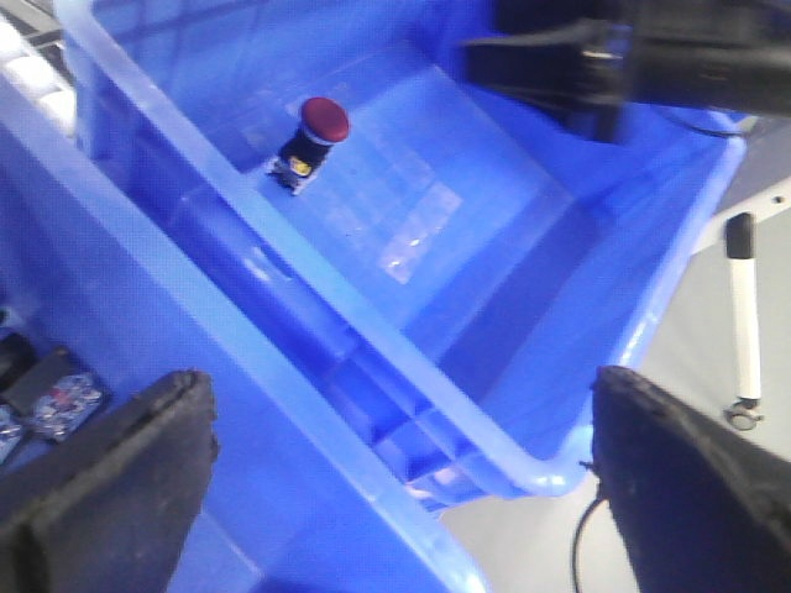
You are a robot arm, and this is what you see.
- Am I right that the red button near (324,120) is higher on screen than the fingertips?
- yes
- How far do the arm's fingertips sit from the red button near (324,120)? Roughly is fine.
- 35 cm
